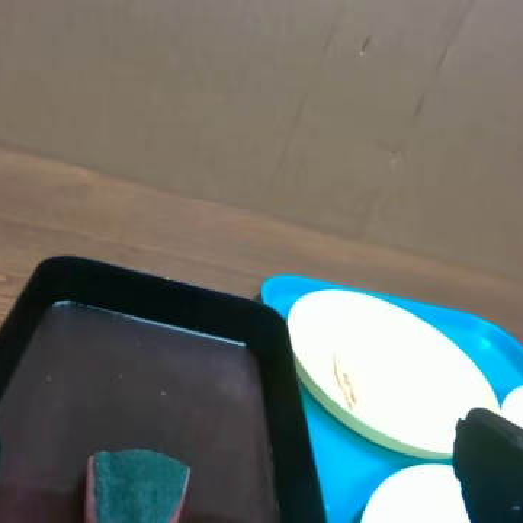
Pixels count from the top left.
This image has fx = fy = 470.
**Question:** Check whether the tray at (137,361) sits less than 200 millimeters away from the jaw tips.
**Answer:** No

